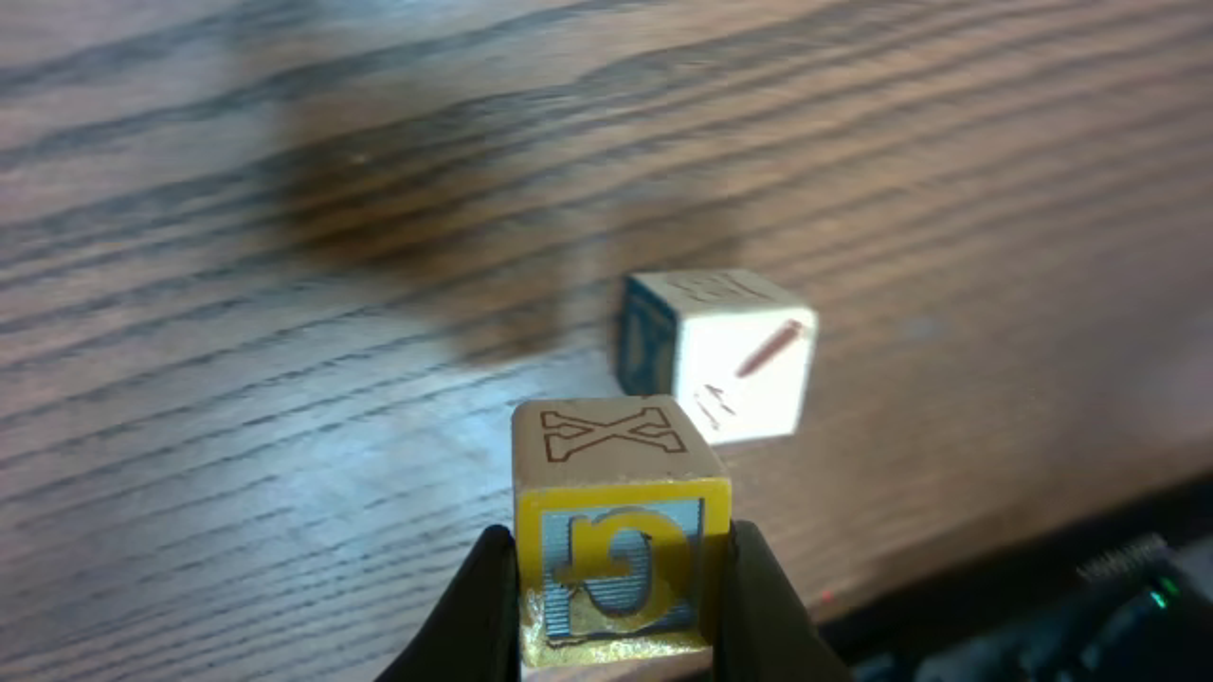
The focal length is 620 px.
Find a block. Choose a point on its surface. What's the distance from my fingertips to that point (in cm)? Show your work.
Where the fingertips would meet: at (602, 560), depth ≈ 9.5 cm
Block: at (620, 482), depth ≈ 8.8 cm
Ahead = object depth − fingertip depth = 8.8 − 9.5 = -0.7 cm
Right of the fingertips ≈ 0.3 cm
Down from the fingertips ≈ -1.4 cm
Straight-line distance = √(ahead² + right² + down²) = √((-0.7)² + 0.3² + (-1.4)²) = 1.6 cm
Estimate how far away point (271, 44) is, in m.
0.10
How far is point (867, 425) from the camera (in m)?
0.19
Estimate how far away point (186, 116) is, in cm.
10.3
